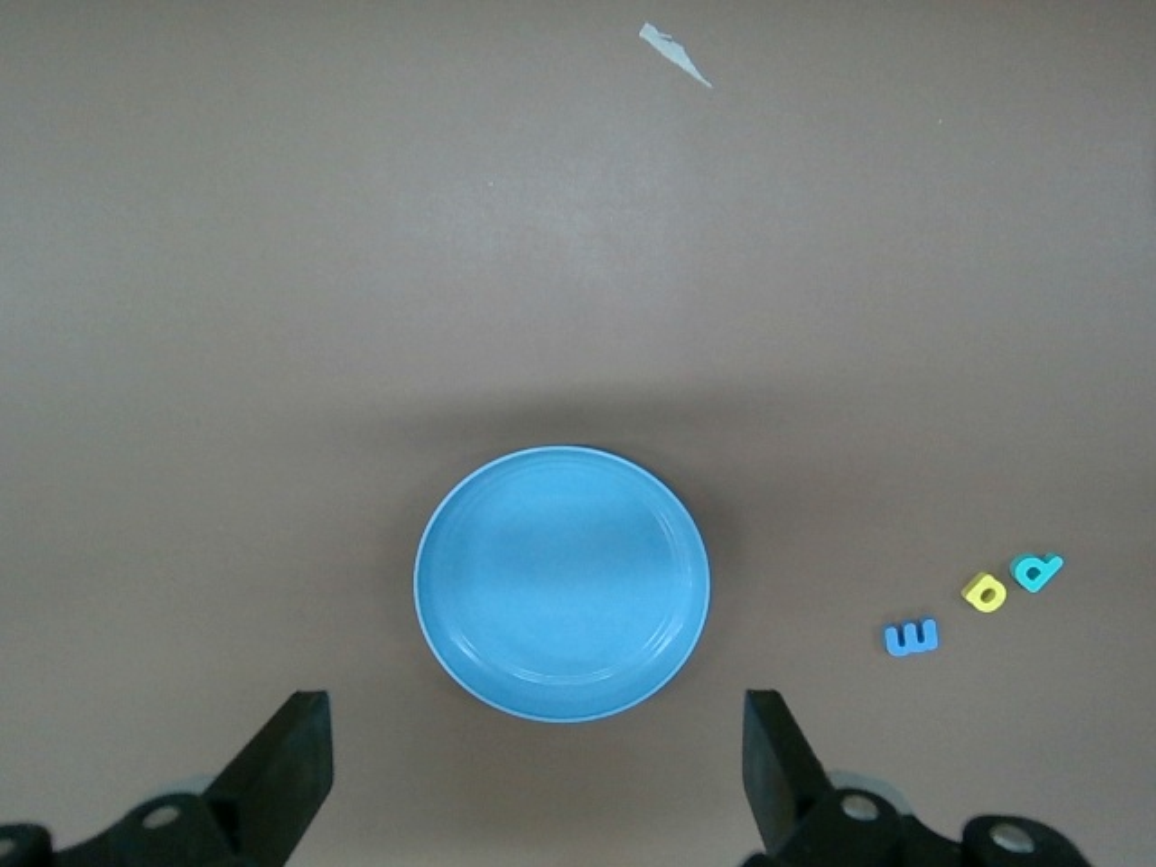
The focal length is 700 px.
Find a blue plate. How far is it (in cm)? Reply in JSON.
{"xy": [564, 573], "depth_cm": 48.4}
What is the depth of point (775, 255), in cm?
44.9
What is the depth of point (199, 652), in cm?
50.0
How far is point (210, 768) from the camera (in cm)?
51.8
